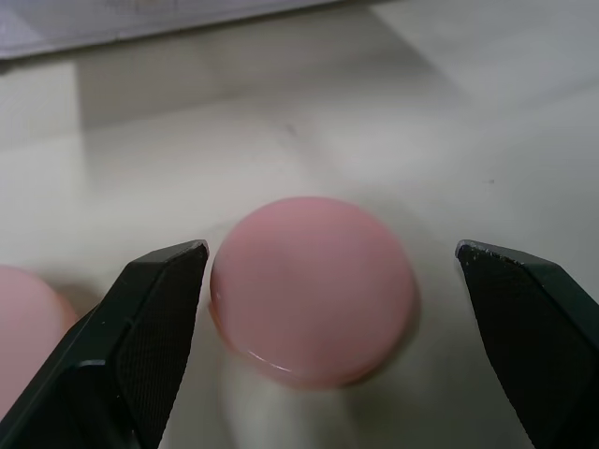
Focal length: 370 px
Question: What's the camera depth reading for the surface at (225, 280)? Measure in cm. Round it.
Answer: Roughly 9 cm.

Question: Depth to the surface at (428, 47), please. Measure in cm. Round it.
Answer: Roughly 19 cm.

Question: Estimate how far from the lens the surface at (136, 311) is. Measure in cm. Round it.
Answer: Roughly 6 cm.

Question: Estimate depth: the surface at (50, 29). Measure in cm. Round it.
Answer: Roughly 17 cm.

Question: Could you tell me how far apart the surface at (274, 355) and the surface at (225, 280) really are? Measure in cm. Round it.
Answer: Roughly 2 cm.

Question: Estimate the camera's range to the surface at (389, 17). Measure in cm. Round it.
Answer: Roughly 21 cm.

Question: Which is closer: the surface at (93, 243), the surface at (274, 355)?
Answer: The surface at (274, 355).

